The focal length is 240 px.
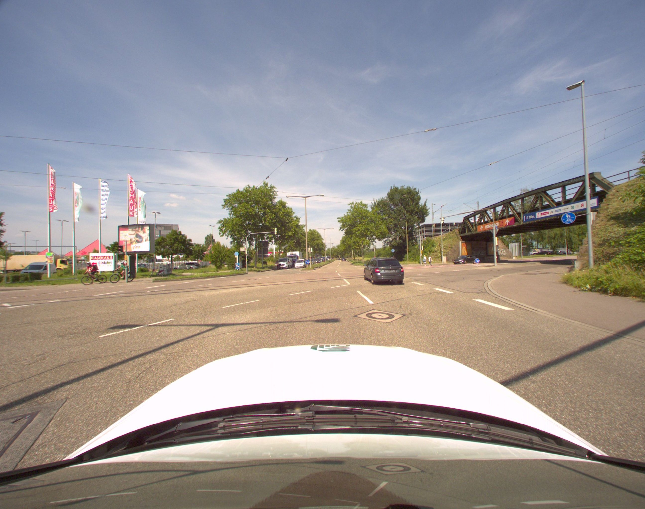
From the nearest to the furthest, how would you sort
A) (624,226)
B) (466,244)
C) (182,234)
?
(624,226) < (182,234) < (466,244)

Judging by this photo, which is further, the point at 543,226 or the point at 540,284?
the point at 543,226

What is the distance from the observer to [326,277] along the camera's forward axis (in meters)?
18.2

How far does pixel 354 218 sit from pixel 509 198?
23960mm

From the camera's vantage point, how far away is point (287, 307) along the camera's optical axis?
7446 millimetres

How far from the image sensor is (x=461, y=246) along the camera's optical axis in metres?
45.6

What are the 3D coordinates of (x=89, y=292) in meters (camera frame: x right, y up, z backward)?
(-13.00, -2.15, -13.19)

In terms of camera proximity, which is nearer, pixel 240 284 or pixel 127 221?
pixel 240 284

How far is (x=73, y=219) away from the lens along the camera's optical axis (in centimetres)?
3049

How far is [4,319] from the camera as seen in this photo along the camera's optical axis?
6826 mm

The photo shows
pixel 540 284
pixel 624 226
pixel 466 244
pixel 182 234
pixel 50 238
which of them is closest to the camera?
pixel 540 284

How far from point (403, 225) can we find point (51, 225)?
171 ft

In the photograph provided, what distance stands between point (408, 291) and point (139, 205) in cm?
3882

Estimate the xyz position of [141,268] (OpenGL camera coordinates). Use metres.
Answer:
(-26.69, -2.14, -34.67)

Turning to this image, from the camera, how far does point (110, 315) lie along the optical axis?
22.8ft

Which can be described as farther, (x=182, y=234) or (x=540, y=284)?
(x=182, y=234)

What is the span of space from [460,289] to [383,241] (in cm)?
4455

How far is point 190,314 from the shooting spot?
22.2 feet

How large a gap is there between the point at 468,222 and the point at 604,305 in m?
43.2

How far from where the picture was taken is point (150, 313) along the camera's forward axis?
23.2 ft

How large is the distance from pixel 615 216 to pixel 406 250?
39343mm

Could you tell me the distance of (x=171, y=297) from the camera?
10.3 meters

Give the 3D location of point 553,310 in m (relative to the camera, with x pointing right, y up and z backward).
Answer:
(5.87, -1.48, -6.26)
